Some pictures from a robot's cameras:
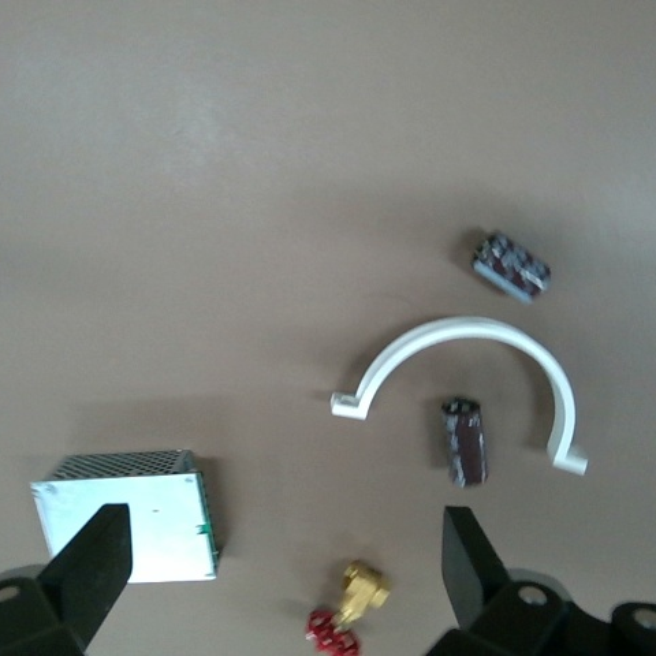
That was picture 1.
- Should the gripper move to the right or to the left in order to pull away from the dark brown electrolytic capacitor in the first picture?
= left
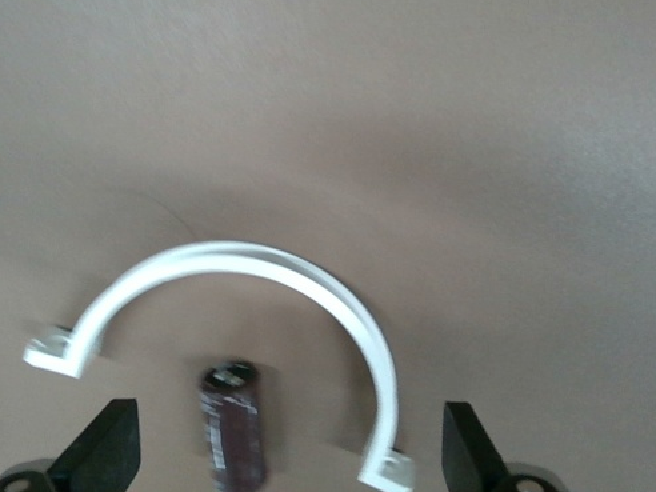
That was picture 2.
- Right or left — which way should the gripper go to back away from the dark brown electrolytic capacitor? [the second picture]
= right
